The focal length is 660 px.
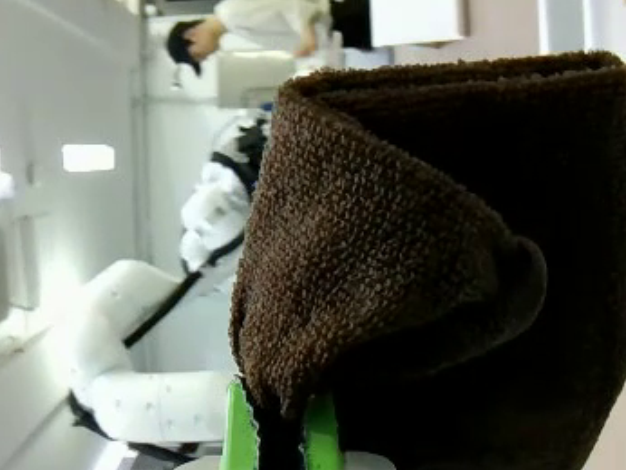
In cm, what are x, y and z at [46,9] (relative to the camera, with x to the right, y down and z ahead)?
(-167.9, -143.9, 377.4)

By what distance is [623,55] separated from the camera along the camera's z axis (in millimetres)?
335

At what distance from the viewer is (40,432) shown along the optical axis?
351.6cm

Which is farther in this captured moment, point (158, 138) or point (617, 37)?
point (158, 138)

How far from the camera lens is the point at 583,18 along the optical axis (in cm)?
37.5

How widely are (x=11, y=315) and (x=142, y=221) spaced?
8.531 feet

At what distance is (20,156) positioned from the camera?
348.1 centimetres

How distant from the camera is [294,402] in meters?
0.121

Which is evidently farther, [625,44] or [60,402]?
[60,402]

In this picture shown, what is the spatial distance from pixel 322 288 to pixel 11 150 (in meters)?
3.677

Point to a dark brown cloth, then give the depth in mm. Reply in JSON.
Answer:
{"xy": [458, 266], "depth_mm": 109}

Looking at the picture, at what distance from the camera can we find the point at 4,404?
311.9cm

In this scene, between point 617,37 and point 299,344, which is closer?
point 299,344

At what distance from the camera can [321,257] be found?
11.6cm

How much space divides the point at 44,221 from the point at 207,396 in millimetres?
3199

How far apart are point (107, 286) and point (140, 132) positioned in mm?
4918

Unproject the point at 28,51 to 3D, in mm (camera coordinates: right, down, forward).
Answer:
(-1683, -1098, 3555)

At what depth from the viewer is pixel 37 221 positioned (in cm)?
369.5
